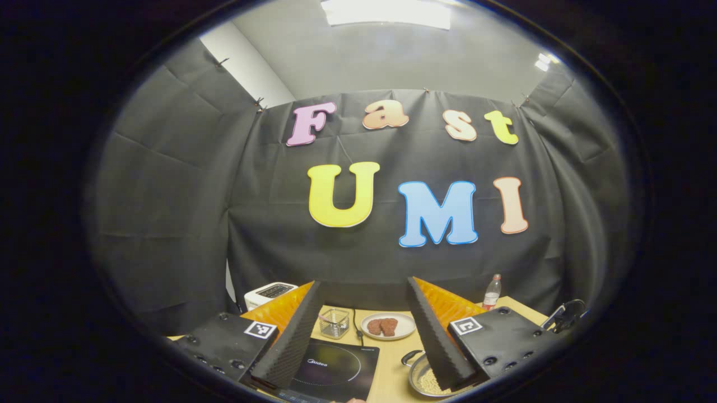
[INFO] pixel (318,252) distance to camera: 30 inches.
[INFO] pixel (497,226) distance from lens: 26 inches.
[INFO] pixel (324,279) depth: 29 inches.
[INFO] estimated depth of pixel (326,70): 76 inches.
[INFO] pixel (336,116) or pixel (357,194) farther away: Pixel (336,116).
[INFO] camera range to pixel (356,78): 82 inches.
